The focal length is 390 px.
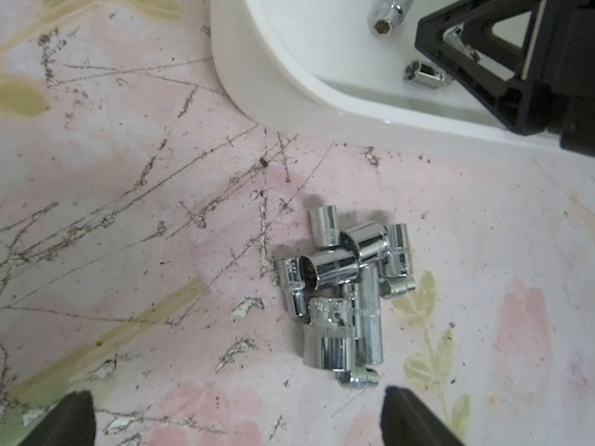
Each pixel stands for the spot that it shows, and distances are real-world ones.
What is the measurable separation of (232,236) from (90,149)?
0.237ft

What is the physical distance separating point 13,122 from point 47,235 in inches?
1.74

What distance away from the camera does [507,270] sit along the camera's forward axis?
10.88 inches

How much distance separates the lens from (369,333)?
0.667ft

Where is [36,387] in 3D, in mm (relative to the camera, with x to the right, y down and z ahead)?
(-97, 57, 137)

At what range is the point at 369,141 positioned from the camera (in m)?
0.209

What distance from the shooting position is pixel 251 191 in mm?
190

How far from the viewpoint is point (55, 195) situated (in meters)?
0.144

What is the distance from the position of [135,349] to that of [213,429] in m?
0.047

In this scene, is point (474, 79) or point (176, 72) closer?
point (176, 72)

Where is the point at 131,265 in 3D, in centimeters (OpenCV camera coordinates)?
(-7.0, 1.7, 15.7)

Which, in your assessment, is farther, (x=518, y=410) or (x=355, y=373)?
(x=518, y=410)

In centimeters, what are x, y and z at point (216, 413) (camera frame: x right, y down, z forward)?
(-3.6, 7.6, 17.1)

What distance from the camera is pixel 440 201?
0.253 m

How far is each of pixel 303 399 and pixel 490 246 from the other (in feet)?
0.507

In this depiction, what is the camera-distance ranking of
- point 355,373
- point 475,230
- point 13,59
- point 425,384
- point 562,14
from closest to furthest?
point 13,59 → point 562,14 → point 355,373 → point 425,384 → point 475,230

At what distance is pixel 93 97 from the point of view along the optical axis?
155 mm

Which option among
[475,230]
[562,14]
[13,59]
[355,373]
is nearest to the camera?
[13,59]

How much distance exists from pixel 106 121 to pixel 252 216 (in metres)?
0.078

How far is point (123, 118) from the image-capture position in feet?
0.527

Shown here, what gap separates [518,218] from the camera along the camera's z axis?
288 millimetres

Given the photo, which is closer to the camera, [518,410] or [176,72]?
[176,72]

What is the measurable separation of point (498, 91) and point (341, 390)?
15.4 centimetres
